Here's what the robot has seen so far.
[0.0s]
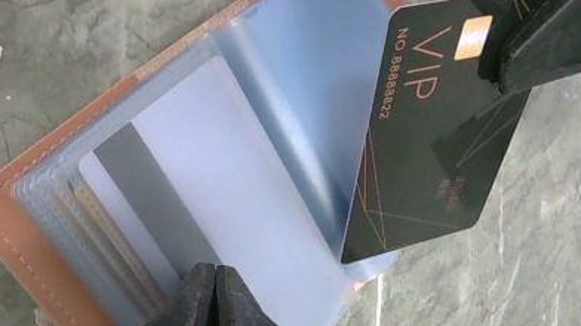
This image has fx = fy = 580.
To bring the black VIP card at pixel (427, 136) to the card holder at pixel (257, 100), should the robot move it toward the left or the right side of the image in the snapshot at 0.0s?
left
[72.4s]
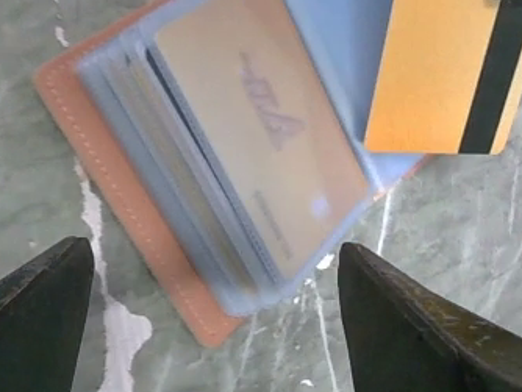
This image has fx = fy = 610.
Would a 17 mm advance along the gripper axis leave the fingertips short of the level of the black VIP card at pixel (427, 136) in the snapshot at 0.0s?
yes
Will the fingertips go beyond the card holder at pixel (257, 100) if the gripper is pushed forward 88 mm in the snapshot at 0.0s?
yes
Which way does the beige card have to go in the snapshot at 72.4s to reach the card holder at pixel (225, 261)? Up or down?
down
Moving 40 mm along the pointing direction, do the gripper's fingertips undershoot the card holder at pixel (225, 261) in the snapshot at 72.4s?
no
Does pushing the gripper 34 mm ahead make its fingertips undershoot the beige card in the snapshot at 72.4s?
yes
